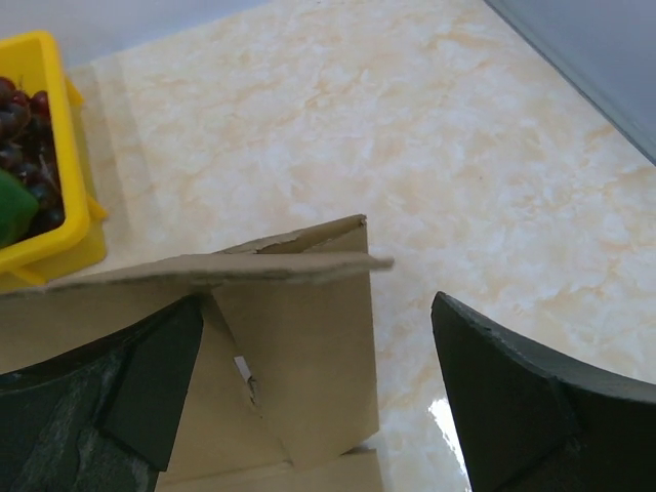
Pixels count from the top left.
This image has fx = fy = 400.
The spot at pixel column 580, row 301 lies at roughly 30 cm from the camera.
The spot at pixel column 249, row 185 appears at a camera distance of 36 cm.
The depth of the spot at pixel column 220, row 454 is 23 cm.
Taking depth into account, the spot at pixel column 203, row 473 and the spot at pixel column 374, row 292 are 17 cm apart.
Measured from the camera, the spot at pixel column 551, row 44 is 43 cm away.
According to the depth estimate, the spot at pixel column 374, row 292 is 31 cm from the camera.
